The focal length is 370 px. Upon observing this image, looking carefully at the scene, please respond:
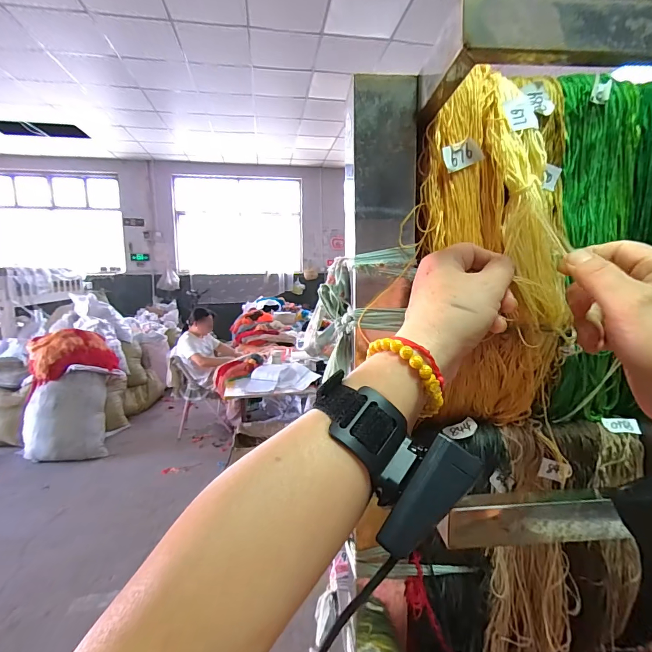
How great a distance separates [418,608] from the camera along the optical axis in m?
0.336

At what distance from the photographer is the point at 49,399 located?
2210 millimetres

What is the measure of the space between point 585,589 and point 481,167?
38.4cm

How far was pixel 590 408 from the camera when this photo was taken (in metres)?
0.354

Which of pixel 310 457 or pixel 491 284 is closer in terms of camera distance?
pixel 310 457

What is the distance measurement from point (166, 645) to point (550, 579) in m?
0.332

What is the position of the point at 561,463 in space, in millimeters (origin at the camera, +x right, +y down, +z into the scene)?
(209, 122, 329)

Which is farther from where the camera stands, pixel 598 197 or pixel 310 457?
pixel 598 197

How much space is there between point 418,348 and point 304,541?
118 mm

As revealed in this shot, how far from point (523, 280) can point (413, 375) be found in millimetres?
134

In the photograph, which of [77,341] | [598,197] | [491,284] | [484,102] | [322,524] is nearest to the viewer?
[322,524]

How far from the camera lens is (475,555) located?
13.23 inches

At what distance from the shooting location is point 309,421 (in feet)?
0.681

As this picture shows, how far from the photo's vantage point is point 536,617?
0.329 m

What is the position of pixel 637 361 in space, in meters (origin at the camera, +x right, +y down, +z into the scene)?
(0.170, 0.019, 0.202)

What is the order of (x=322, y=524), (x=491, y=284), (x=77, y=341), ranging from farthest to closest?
(x=77, y=341)
(x=491, y=284)
(x=322, y=524)

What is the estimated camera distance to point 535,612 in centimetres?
32.9

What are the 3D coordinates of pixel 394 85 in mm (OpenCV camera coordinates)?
(52, -181, 279)

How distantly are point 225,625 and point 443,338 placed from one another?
17.7 cm

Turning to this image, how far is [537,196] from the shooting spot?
280 mm

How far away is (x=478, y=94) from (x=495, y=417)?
0.891 ft

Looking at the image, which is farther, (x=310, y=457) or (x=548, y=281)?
(x=548, y=281)

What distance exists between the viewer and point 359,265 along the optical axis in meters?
0.293
